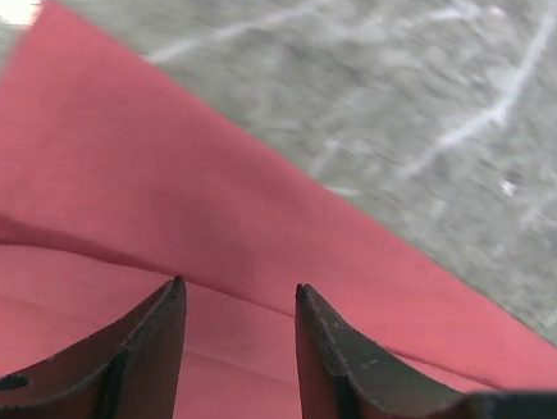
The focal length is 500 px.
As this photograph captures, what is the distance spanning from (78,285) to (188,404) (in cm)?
7.6

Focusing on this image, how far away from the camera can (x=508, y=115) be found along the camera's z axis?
256mm

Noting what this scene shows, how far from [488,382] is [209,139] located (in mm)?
222

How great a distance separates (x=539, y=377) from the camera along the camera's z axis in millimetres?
314

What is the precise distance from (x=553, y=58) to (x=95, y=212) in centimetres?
23.3

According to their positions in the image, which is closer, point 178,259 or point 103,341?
point 103,341

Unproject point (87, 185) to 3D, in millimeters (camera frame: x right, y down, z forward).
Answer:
(-69, -9, 180)

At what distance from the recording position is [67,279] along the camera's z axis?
185mm

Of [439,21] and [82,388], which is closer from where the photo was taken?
[82,388]

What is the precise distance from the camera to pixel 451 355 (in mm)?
276

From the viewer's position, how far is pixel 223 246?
8.15 inches

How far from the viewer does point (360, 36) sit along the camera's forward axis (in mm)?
212

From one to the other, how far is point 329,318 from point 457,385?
206 millimetres

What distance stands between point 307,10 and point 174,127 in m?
0.070

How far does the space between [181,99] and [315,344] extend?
11.9 cm

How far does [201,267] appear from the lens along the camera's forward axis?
206mm

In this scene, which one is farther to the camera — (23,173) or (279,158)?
(279,158)

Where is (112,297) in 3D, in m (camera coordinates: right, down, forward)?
(-0.066, 0.035, 0.193)

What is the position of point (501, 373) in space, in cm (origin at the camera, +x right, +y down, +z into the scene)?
(13.2, 9.7, 29.6)

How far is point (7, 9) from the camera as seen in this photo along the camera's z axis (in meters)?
0.158

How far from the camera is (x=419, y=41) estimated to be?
0.224 m

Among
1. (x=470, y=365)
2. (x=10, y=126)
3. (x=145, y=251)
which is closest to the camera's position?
(x=10, y=126)

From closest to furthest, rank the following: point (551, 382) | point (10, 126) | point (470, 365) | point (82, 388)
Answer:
1. point (82, 388)
2. point (10, 126)
3. point (470, 365)
4. point (551, 382)
